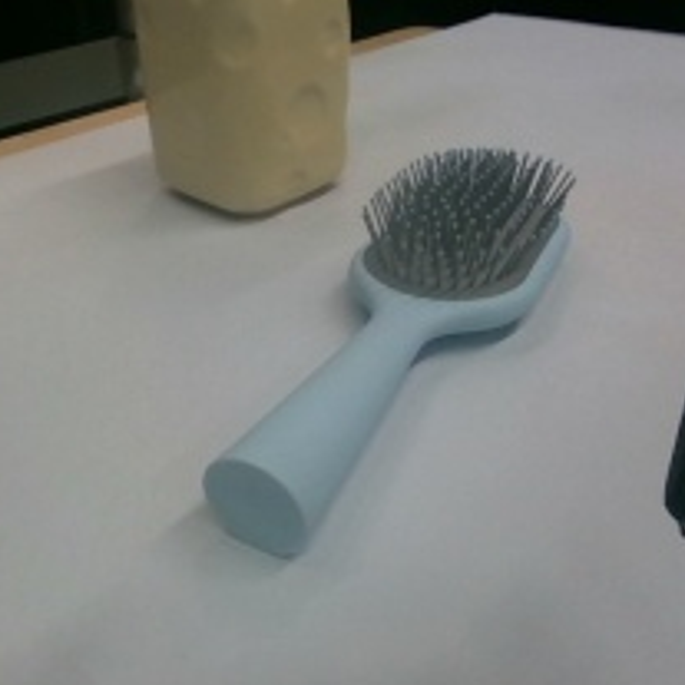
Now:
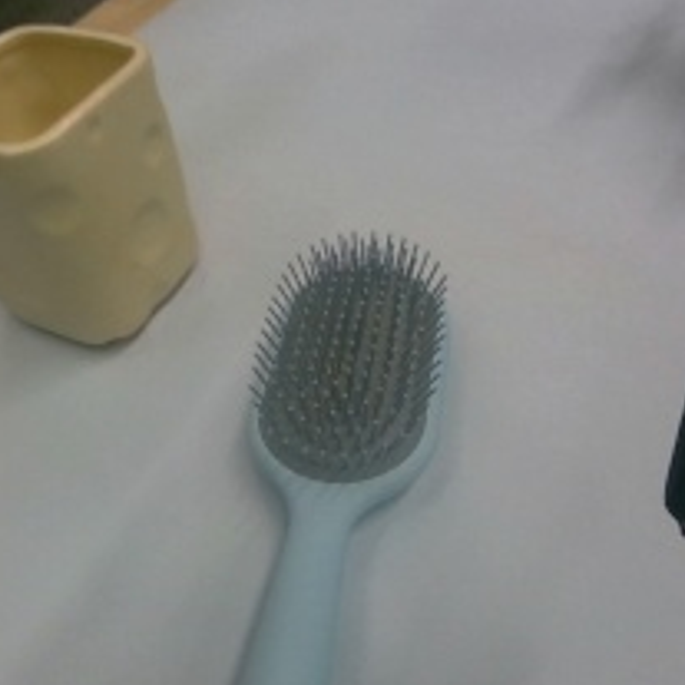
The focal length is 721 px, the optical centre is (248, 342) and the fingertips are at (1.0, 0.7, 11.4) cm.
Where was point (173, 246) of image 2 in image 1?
[322, 147]
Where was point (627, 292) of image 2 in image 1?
out of view
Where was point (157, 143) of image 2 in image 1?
[334, 37]
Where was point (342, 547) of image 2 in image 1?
[409, 356]
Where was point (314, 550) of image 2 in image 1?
[378, 342]
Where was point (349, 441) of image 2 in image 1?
[445, 270]
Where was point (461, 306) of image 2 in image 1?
[589, 243]
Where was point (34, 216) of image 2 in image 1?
[217, 47]
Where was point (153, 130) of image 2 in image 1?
[335, 24]
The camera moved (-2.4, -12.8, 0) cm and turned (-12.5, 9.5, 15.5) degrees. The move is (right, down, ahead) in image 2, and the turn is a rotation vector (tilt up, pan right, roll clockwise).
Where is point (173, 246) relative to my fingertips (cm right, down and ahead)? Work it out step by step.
Same point in image 1: (322, 147)
Lens distortion: small
Without the rotation = (322, 147) rotated by (12.5, -9.5, -15.5) degrees = (122, -32)
Parallax in y = -32 - 246 = -278 px
Pixels from centre = -32 - 342 = -374 px
Depth = (focal length · move down - pixels from centre · move ahead) / parallax = (721 · (-12.8) - (-374) · 0) / (-278) = (-9228.8 - 0) / (-278) = -9228.8 / (-278) = 33.2 cm
Right of the camera = (x - centre x) · depth / focal length = (173 - 248) · 33.2 / 721 = -3.5 cm
Down from the camera = (y - centre y) · depth / focal length = (246 - 342) · 33.2 / 721 = -4.4 cm
From the fingertips = (right, down, depth) - fingertips = (-3.5, -4.4, 33.2) - (1.0, 0.7, 11.4) = (-4.5, -5.1, 21.8) cm
Would the fingertips close on that exact spot? no
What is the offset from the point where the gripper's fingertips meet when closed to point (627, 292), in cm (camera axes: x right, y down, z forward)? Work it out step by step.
Same point in image 1: out of view, so can't triangulate
Depth by eye ≈ 30.8 cm
Right of the camera = (x - centre x) · depth / focal length = (627 - 248) · 30.8 / 721 = 16.2 cm
Down from the camera = (y - centre y) · depth / focal length = (292 - 342) · 30.8 / 721 = -2.1 cm
From the fingertips = (right, down, depth) - fingertips = (16.2, -2.1, 30.8) - (1.0, 0.7, 11.4) = (15.2, -2.8, 19.4) cm
Would the fingertips close on that exact spot? no
